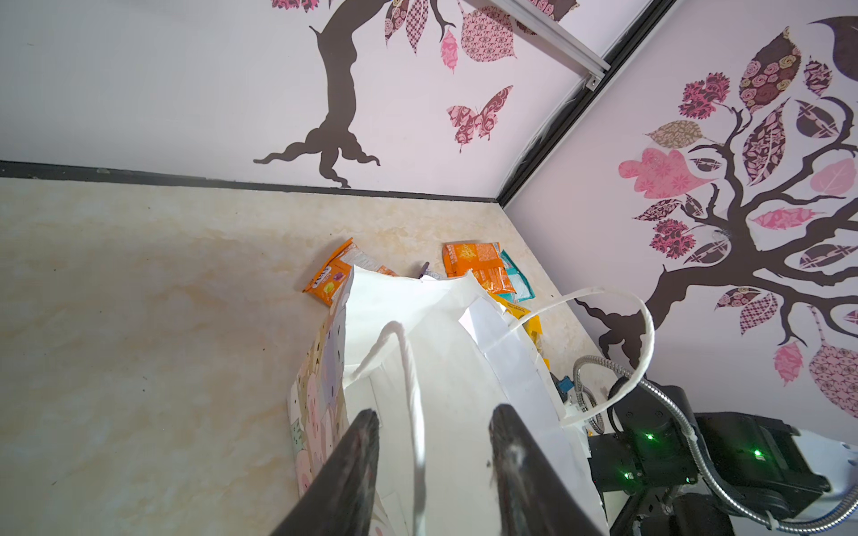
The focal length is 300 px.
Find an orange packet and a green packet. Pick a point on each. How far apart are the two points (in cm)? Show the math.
Orange packet: at (478, 257), depth ≈ 67.8 cm
Green packet: at (523, 295), depth ≈ 70.2 cm
Offset in the image plane ≈ 13.5 cm
Depth offset = 70.2 − 67.8 = 2.4 cm
Straight-line distance = √(offset in the image plane² + depth offset²) = √(13.5² + 2.4²) = 13.7 cm
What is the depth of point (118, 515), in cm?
26.5
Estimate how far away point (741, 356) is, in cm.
63.1
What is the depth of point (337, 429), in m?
0.169
